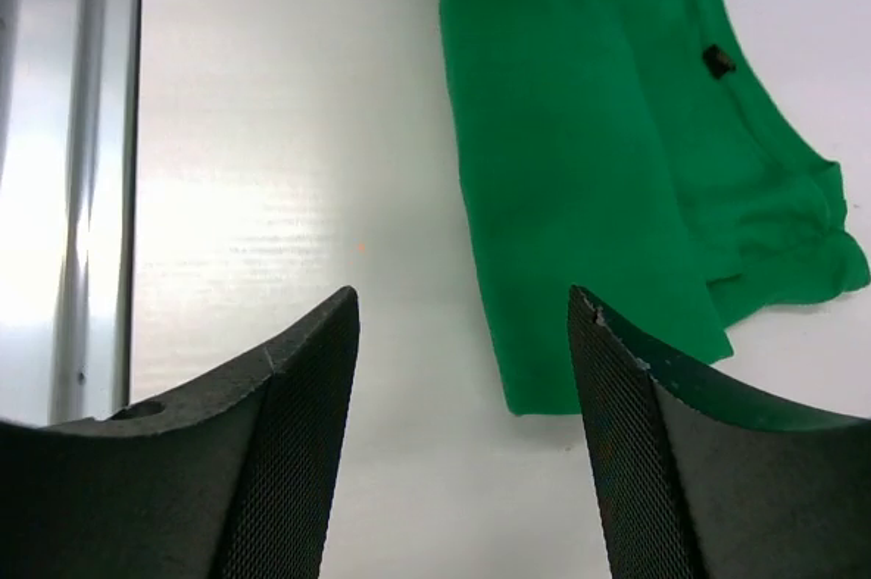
how far left-right is the green t-shirt located at (636, 171) relative to the hand
Give it in inches.
=> Right: 2.7 in
In which lateral direction, left or right, does the black size tag located at (717, 60) sit relative to the gripper?
=> Right
how much further does the gripper need to advance to be level with the green t-shirt located at (636, 171)
Give it in inches.
=> About 3.2 in
What's the camera's distance to the black size tag located at (717, 60) (inches)?
=> About 11.9 in
